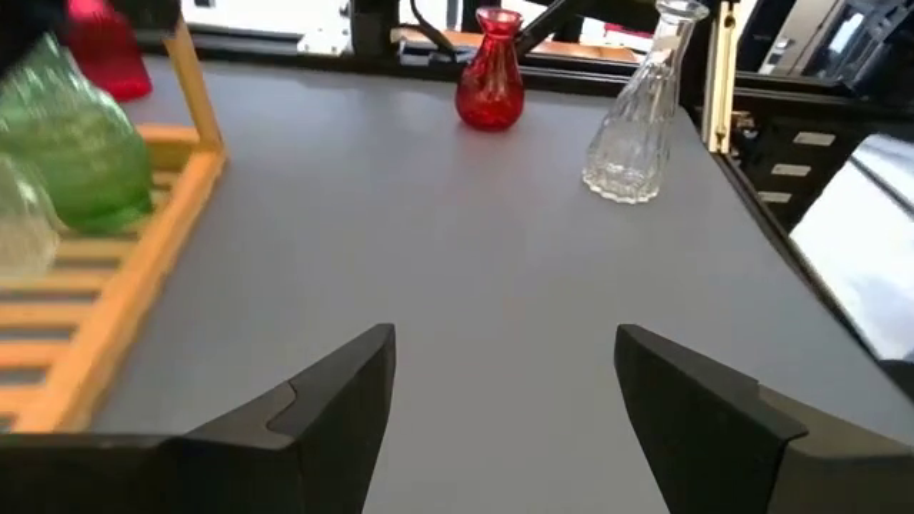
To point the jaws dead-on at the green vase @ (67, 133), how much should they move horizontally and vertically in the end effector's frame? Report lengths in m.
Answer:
left: 0.240 metres, up: 0.035 metres
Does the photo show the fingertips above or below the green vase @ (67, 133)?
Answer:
below
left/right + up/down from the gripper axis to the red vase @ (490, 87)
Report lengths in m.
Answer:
right: 0.016 metres, up: 0.061 metres
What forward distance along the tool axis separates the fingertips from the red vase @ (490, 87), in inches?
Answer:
approx. 14.5 inches
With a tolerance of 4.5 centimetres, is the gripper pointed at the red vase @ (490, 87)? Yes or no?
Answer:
no
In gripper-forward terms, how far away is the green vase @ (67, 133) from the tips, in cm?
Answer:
approx. 17.8 centimetres
